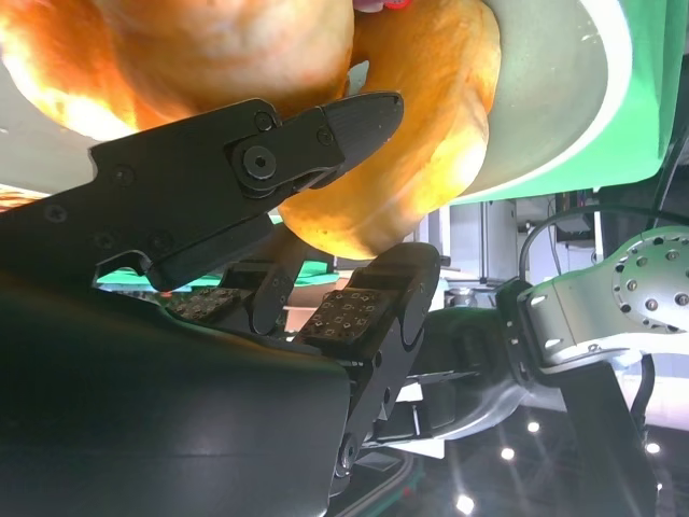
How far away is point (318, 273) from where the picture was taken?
1.303m

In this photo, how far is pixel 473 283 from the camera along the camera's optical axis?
247.7cm

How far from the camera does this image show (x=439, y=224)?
7.192ft

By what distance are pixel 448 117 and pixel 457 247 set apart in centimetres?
225.1

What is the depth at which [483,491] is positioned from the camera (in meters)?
3.964

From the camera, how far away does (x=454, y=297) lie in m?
2.803

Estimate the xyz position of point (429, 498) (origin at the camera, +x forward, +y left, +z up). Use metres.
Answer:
(3.991, -0.763, -2.315)

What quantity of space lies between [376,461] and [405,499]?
0.731 metres

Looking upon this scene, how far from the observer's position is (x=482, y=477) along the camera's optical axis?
4.175 meters

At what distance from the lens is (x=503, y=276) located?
8.579ft

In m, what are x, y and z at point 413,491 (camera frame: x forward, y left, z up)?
(4.119, -0.638, -2.324)

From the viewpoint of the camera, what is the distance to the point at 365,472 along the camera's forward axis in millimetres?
4487

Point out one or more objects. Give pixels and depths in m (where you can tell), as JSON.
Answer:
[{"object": "bowl wall", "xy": [560, 97]}, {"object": "bread", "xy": [409, 163], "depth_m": 0.126}]
